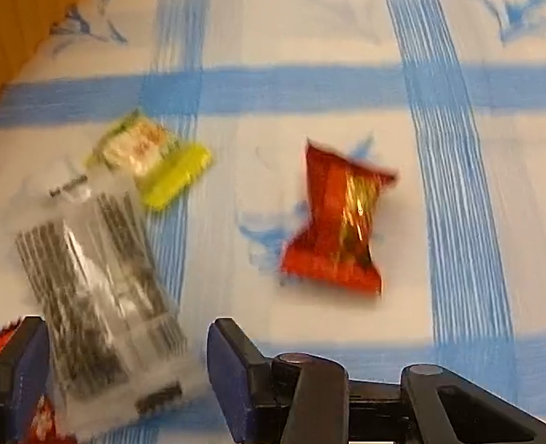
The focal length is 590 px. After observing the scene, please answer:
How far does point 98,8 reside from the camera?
0.28 m

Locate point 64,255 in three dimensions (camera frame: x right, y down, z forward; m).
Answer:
(-0.053, 0.009, 0.148)

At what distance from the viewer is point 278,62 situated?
25.1 cm

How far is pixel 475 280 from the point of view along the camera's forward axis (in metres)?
0.19

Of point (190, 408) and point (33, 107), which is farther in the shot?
point (33, 107)

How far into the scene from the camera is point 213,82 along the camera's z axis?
0.25 meters

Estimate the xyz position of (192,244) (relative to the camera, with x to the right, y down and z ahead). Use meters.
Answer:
(-0.028, 0.008, 0.208)

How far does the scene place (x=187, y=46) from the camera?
0.26 m

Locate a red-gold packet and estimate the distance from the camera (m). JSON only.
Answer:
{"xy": [341, 226], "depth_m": 0.190}

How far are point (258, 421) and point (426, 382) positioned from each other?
2.7cm

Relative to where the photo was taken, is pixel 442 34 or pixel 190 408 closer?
pixel 190 408

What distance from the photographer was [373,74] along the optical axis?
24.4 cm

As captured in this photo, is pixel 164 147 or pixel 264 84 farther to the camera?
pixel 264 84

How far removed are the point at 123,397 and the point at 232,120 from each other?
132 millimetres

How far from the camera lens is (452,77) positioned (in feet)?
0.79

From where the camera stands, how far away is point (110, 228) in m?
0.15

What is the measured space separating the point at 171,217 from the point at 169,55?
0.09m

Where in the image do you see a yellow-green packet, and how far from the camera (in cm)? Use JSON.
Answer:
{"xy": [148, 155], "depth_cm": 21.5}
